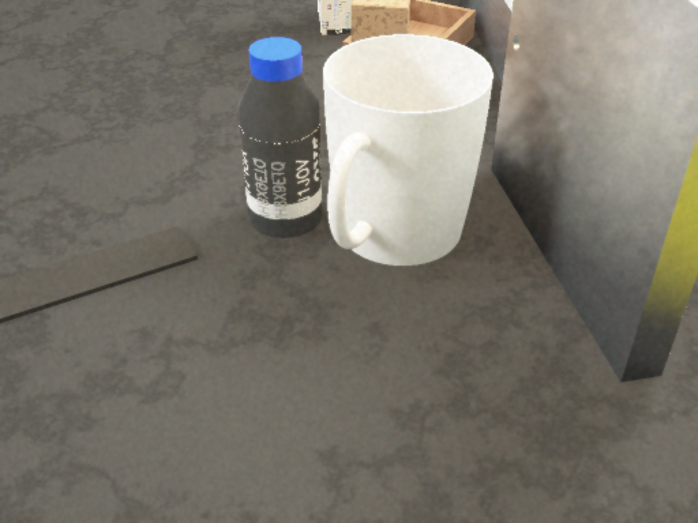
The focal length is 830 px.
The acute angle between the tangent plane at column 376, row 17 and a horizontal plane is 90 degrees.
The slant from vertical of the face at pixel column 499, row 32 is 0 degrees.
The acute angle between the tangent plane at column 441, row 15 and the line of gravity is 0 degrees.
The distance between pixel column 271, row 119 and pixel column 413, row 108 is 105 mm.
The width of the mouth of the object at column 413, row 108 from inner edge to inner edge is 94 mm.
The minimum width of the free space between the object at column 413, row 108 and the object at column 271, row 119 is 5 mm.
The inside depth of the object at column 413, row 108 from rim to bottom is 104 mm.
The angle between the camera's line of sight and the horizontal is 40 degrees.
